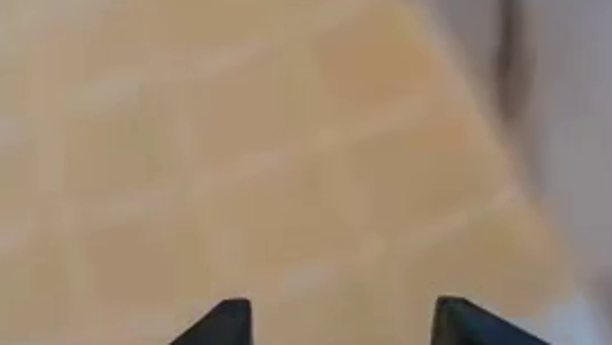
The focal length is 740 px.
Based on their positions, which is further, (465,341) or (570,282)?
(570,282)

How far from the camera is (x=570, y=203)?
21.1 cm

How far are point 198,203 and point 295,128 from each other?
37 mm

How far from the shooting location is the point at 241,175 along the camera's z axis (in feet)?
0.703

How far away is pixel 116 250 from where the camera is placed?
0.206 meters

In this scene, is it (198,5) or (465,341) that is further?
(198,5)

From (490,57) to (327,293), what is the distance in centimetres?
8.8

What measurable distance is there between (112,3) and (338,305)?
120 millimetres

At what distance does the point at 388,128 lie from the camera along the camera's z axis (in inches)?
8.65

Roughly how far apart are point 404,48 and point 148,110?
80 millimetres

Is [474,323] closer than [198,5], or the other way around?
[474,323]

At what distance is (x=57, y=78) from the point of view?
0.225 metres

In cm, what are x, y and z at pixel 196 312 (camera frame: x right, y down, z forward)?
(-3.1, 3.9, 19.9)

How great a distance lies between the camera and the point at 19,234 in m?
0.207

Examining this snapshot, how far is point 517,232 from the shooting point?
20.8 centimetres

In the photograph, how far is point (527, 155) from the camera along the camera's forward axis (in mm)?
217

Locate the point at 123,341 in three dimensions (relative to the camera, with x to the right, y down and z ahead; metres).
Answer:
(-0.050, 0.046, 0.196)

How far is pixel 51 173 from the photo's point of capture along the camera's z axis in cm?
21.4

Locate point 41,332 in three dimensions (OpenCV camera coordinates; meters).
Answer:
(-0.074, 0.044, 0.197)

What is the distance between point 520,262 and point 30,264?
0.137 metres

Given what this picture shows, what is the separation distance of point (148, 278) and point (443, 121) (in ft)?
0.318
